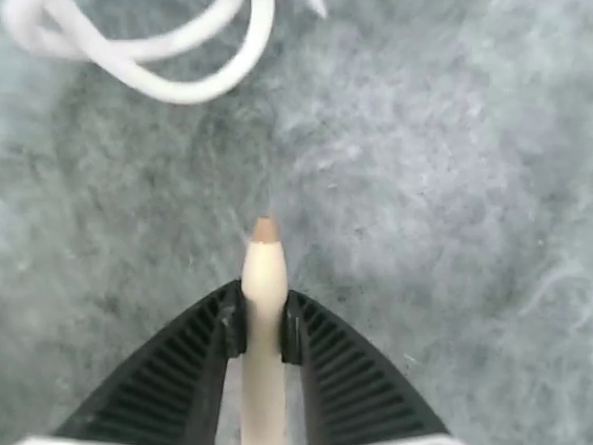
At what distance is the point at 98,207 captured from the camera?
152 millimetres

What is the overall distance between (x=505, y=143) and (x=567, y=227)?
3.5 centimetres

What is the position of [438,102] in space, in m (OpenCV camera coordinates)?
(0.045, -0.038, 0.150)

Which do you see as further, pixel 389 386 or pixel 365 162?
pixel 365 162

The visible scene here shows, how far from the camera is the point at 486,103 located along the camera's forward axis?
151 mm

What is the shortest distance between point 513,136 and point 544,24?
0.035 meters

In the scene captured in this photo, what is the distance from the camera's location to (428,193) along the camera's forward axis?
6.06 inches

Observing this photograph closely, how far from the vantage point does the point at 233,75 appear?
0.142 meters

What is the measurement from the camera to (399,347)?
0.161 meters

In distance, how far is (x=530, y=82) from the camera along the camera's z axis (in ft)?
0.493

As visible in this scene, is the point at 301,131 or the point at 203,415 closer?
the point at 203,415

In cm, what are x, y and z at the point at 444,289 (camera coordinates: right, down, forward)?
(5.0, 2.2, 15.8)

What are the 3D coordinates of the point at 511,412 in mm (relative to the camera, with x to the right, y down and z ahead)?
(74, 66, 164)

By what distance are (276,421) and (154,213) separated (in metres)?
0.074

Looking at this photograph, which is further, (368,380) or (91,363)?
(91,363)

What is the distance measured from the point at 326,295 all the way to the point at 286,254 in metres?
0.020

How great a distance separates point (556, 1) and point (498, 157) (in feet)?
0.166

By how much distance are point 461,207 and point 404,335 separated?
47mm

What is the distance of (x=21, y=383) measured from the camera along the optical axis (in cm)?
15.8

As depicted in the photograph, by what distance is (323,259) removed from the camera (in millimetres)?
156

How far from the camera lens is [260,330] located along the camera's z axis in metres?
0.128
